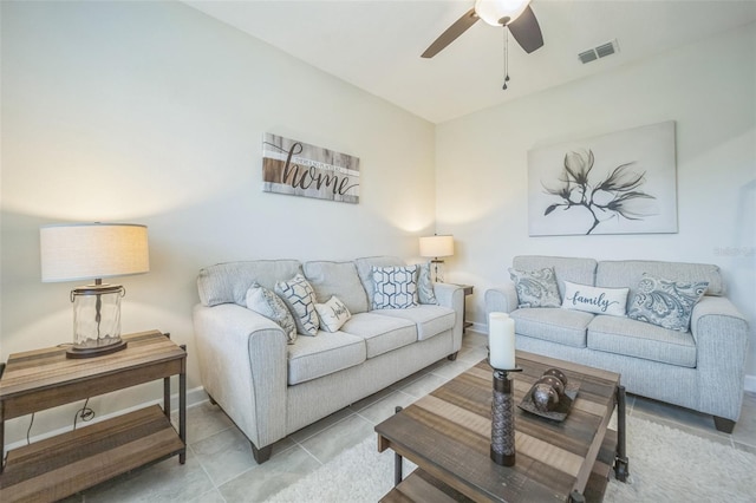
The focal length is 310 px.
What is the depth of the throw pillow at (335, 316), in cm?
220.0
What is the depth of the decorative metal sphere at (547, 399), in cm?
124.5
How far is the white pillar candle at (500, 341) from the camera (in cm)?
92.9
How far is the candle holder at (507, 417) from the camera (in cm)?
97.5
